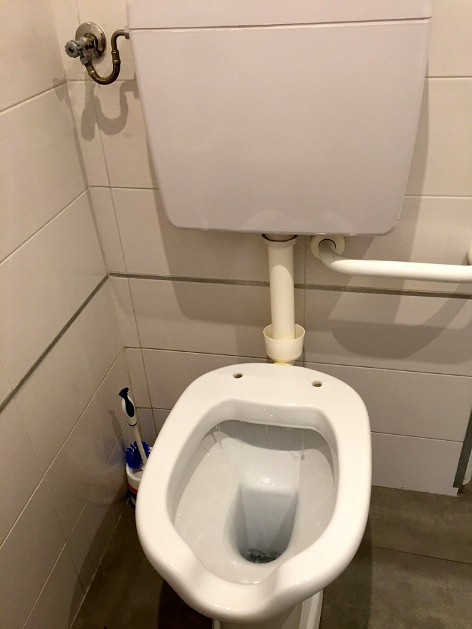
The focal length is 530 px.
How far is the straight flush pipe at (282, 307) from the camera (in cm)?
102.3
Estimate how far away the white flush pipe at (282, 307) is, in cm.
102.3
